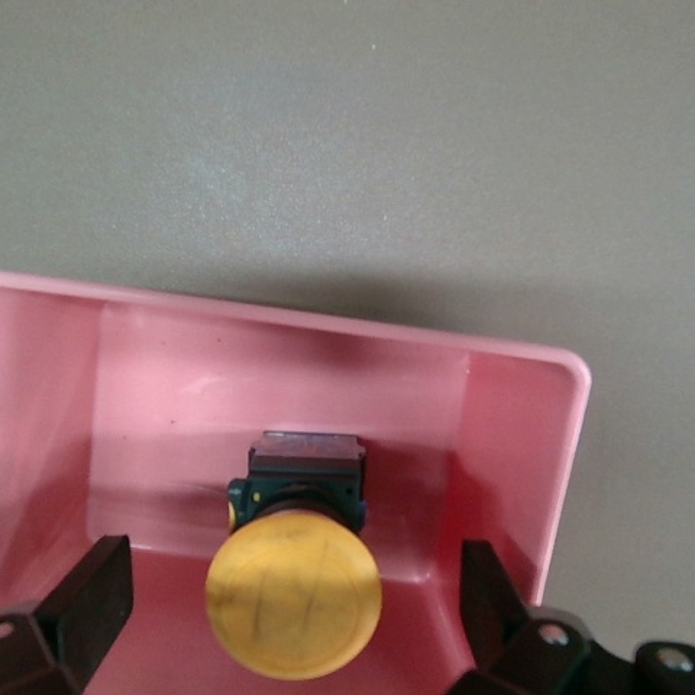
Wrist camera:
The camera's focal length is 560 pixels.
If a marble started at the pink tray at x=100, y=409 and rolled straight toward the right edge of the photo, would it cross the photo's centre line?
Yes.

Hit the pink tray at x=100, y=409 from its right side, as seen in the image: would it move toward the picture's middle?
No.

